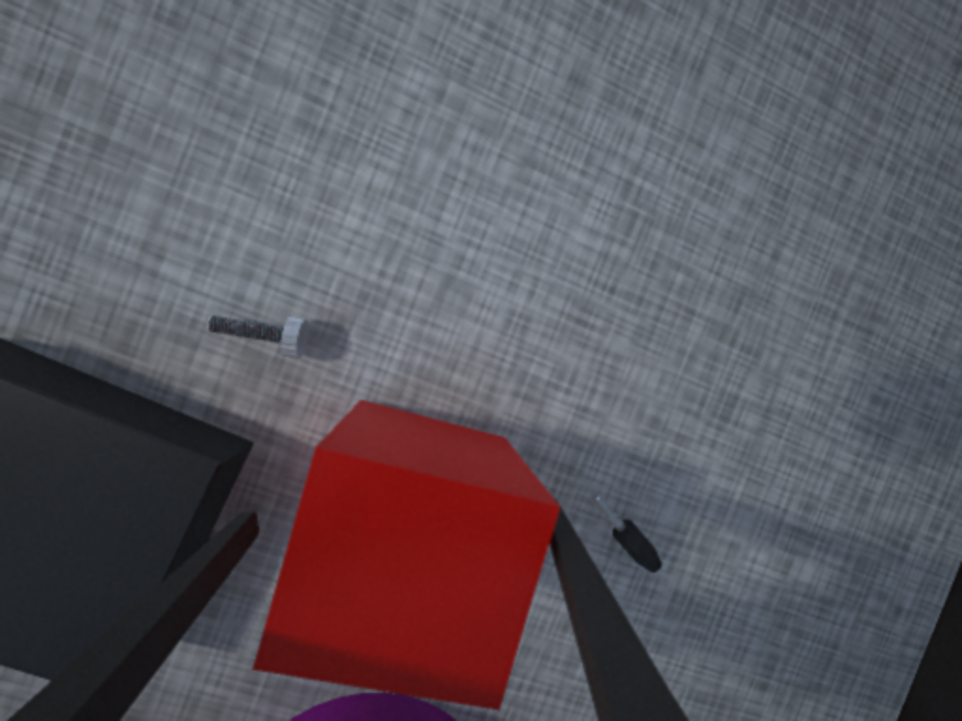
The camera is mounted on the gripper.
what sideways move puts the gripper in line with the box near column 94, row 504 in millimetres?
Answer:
Probably 89 mm to the left.
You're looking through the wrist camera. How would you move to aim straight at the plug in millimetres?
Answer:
Jog 83 mm to the right and 32 mm down.
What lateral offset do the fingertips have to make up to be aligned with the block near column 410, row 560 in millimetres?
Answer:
Around 7 mm to the right.
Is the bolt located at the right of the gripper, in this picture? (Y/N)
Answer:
N
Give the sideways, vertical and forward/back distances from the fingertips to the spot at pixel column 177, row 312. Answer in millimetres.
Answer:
The spot at pixel column 177, row 312 is 81 mm to the left, 56 mm up and 38 mm forward.
